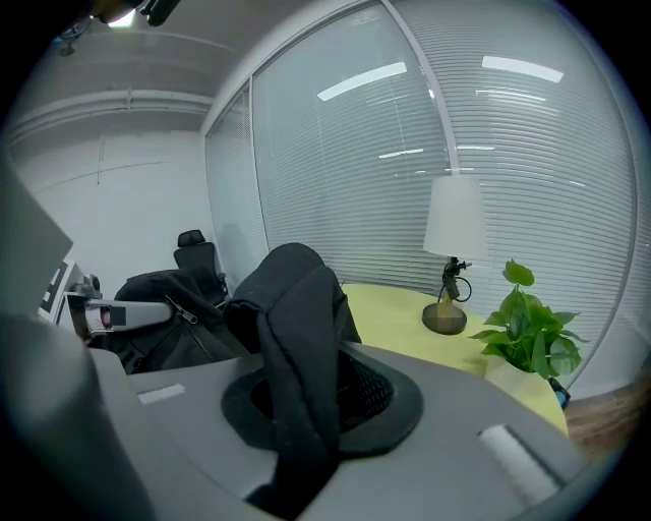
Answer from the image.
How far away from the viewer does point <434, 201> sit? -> Point <434, 201> sits 30 centimeters from the camera.
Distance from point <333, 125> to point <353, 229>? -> Measured in 3D, the distance from point <353, 229> to point <333, 125> is 51 centimeters.
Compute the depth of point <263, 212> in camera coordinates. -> In this image, the depth of point <263, 212> is roughly 100 centimeters.
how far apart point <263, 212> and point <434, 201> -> A straight line from point <263, 212> to point <434, 201> would be 100 centimeters long.
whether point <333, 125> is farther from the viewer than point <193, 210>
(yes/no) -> no
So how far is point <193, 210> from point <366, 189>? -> Taking depth into account, point <193, 210> and point <366, 189> are 200 centimeters apart.
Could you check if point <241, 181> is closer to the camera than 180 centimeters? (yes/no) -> yes
